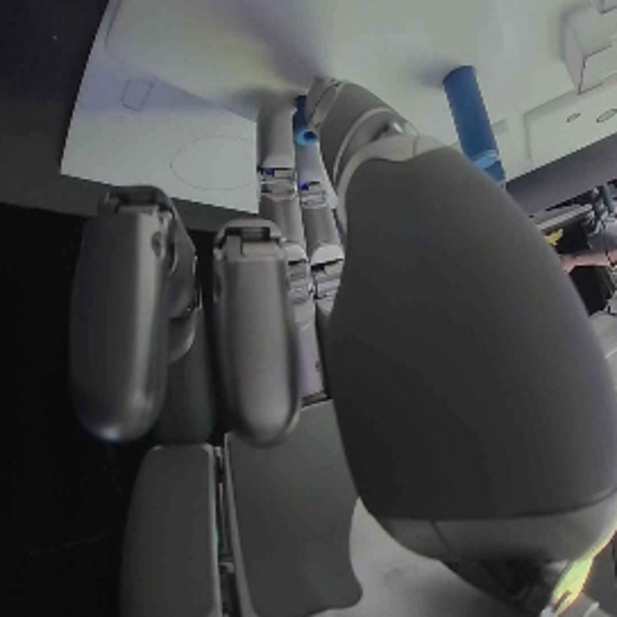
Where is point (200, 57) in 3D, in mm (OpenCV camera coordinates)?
(-42, -67, 91)

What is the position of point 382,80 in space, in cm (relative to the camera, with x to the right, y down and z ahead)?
(3.0, -8.0, 11.5)

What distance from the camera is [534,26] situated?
3.33 inches

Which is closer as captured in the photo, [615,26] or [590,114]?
[615,26]

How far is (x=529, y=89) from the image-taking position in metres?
0.132

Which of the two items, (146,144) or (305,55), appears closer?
(305,55)

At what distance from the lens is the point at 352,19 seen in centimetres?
8.4

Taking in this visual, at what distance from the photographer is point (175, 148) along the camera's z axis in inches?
6.36

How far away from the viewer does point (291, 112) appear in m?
0.124

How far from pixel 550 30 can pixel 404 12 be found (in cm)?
8.4

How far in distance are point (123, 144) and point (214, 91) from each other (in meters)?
0.080

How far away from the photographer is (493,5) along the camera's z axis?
0.074m

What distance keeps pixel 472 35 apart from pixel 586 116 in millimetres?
169

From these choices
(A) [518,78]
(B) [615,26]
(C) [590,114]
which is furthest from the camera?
(C) [590,114]

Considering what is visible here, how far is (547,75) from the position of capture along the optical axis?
4.70 inches

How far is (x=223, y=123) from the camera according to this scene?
5.81 inches

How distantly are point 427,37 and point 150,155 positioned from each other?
0.159 m

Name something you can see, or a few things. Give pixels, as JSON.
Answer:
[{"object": "small blue peg", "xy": [309, 137]}]
